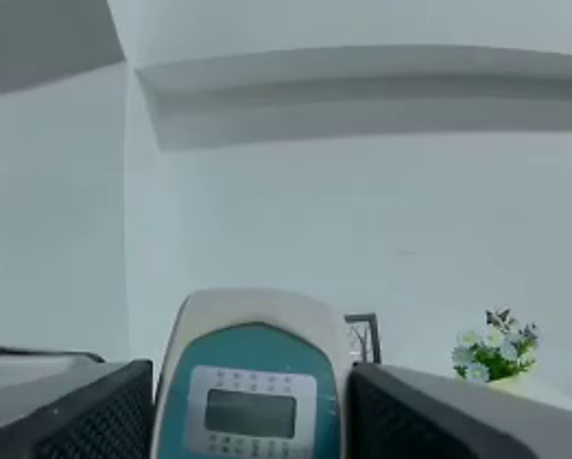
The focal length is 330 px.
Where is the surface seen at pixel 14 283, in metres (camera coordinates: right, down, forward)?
(-0.601, 0.130, 0.595)

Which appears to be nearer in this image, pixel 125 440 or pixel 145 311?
pixel 125 440

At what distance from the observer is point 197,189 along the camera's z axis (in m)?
0.799

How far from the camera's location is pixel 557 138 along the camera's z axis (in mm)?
806

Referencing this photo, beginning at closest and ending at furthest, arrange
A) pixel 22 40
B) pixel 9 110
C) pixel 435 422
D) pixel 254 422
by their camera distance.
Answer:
pixel 435 422, pixel 254 422, pixel 22 40, pixel 9 110

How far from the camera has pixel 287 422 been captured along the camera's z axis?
0.271 ft

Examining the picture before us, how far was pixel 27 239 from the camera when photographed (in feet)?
1.966

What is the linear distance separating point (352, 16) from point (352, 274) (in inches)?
23.37

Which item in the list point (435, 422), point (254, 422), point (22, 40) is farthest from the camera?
point (22, 40)

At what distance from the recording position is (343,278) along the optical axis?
786mm

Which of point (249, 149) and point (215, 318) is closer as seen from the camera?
point (215, 318)

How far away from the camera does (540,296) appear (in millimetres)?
776

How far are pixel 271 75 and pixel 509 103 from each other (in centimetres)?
67.4

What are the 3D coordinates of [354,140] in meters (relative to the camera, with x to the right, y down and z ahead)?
(0.175, -0.220, 0.805)

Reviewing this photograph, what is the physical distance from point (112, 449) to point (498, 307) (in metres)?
0.932

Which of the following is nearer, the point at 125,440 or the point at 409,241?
the point at 125,440

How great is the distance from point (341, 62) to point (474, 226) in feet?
1.713

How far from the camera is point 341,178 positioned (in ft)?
2.624

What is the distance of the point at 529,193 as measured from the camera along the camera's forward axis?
0.796 meters

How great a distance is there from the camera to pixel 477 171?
0.800m

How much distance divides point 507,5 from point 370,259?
735mm

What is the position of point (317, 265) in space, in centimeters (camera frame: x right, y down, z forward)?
(7.6, 8.6, 78.9)

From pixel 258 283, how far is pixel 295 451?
714 mm
